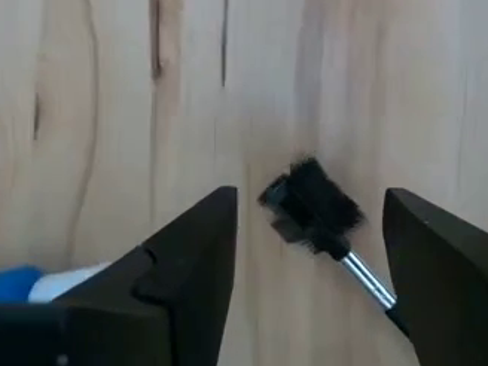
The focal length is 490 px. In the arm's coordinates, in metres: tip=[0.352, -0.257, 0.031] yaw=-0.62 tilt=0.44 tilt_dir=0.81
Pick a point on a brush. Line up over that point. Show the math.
Brush: at (317, 213)
Where the gripper would land: (292, 195)
Error right in the image ≈ 0.008 m
Error up in the image ≈ -0.006 m
Image right, in the arm's axes = (cos(yaw), sin(yaw)) = (cos(-0.62), sin(-0.62)) = (0.814, -0.581)
Image up, in the arm's axes = (-sin(yaw), cos(yaw)) = (0.581, 0.814)
Move = error right × image right + error up × image up = 0.008 × (0.814, -0.581) + (-0.006) × (0.581, 0.814) = (0.003, -0.010) m
Target = tip + move = (0.352, -0.257) + (0.003, -0.010) = (0.355, -0.267) m
Length of the move = √(0.003² + (-0.010)²) = 0.010 m
Lined up to begin with (within 0.02 m)? 0.010 < 0.02, so yes
